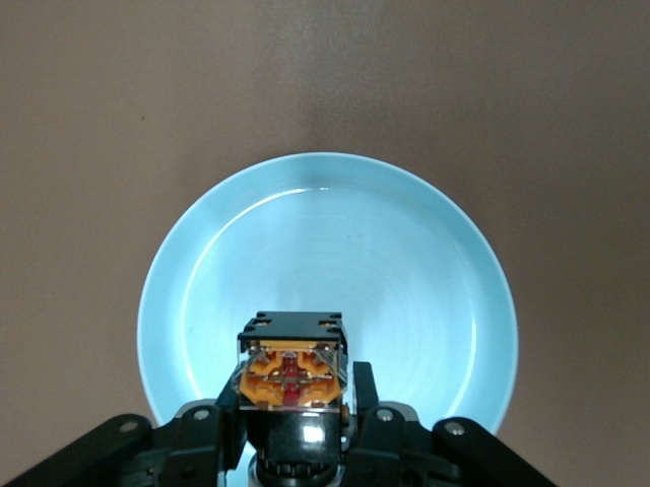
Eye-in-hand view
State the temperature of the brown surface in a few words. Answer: Can't tell from the photo
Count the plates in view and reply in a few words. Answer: One plate
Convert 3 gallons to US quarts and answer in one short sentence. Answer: Three US gallons is 12 quarts.
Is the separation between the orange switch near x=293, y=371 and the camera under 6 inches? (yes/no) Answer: yes
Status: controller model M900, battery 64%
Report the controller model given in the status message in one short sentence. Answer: The controller model is M900.
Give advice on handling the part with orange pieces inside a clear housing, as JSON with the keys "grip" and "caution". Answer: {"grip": "hold it gently by its sides", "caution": "avoid squeezing the clear housing too hard"}
